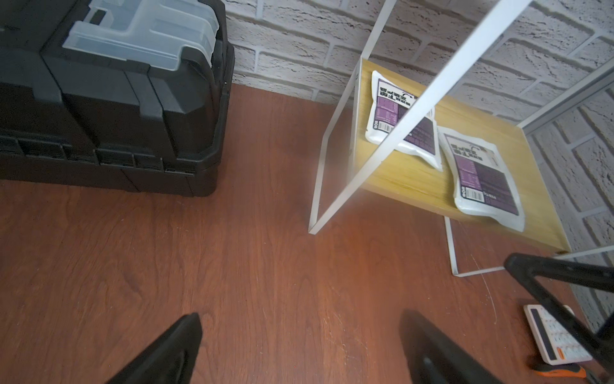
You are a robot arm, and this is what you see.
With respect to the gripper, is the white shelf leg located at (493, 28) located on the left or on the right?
Right.
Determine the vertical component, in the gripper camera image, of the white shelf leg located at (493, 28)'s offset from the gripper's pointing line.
4.2 in up.
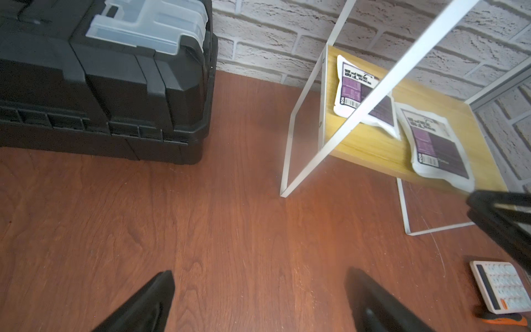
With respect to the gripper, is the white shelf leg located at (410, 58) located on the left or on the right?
Right.
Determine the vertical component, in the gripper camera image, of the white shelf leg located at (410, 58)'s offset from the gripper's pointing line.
3.7 in up.
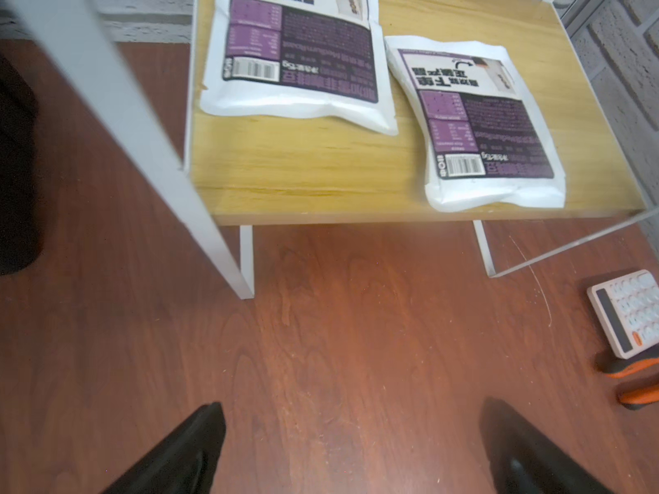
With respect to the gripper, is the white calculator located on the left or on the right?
Right.
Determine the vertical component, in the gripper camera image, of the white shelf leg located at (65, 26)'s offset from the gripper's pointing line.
3.9 in up.
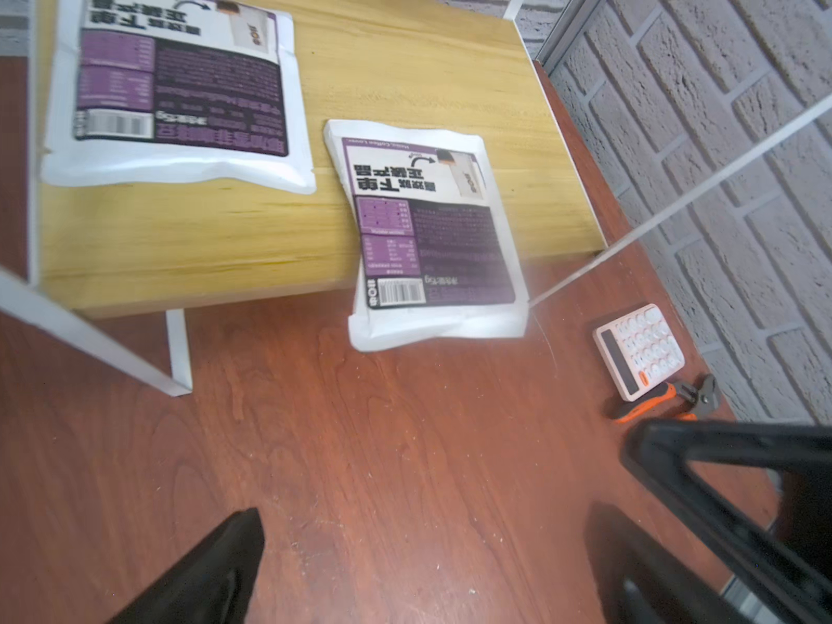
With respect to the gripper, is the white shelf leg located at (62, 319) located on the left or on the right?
Left.
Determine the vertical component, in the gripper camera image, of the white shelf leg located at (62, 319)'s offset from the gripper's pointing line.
1.3 in up.
